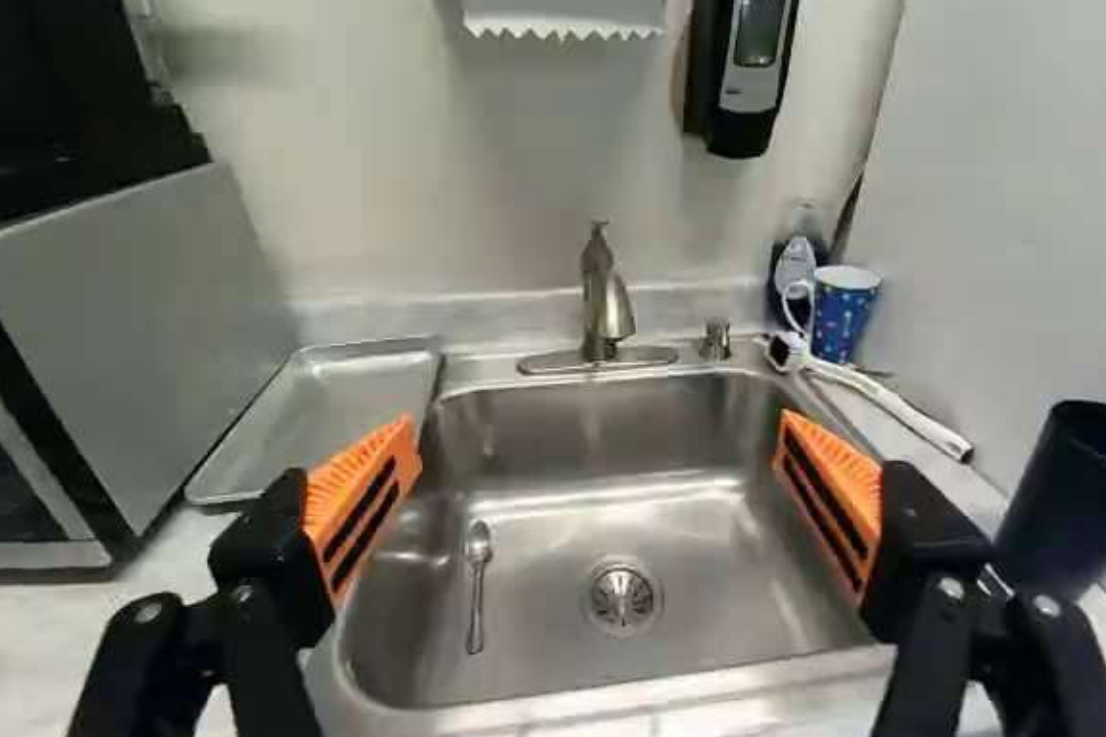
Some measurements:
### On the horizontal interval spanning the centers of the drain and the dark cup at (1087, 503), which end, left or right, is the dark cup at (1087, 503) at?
right

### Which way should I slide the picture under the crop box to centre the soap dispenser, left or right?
left

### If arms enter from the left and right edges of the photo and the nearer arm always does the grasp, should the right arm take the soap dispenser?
yes

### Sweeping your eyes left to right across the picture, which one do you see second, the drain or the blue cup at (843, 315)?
the blue cup

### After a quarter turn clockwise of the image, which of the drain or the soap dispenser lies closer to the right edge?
the soap dispenser

